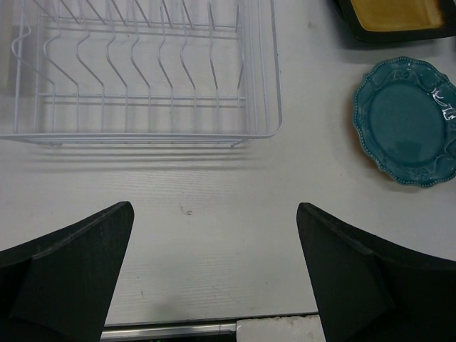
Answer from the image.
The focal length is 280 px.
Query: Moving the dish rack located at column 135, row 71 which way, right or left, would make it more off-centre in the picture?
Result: left
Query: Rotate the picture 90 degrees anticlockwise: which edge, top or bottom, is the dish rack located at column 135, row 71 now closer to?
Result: bottom
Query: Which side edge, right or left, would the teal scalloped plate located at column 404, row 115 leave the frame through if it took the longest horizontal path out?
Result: left
